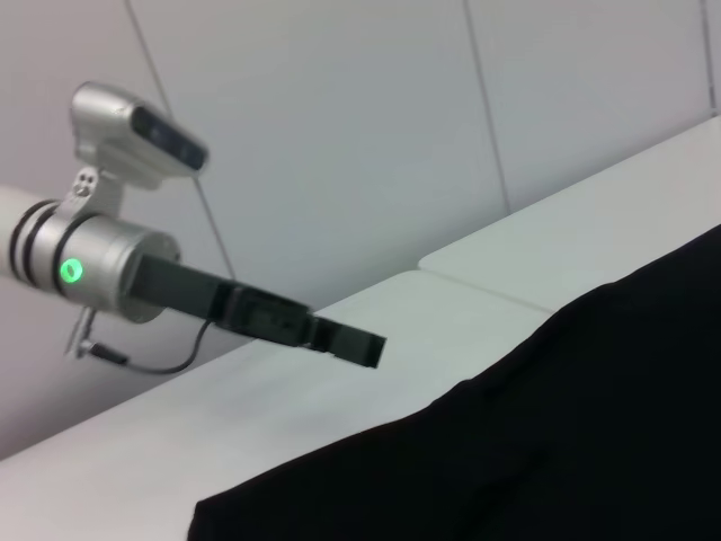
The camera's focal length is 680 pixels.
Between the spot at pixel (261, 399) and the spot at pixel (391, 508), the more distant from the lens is the spot at pixel (261, 399).
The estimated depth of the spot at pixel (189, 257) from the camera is 80 cm.
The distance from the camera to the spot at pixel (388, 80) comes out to 85 cm.
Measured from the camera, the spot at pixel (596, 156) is 102 cm away.
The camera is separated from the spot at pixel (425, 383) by 59 cm.
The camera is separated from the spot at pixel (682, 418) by 44 cm.
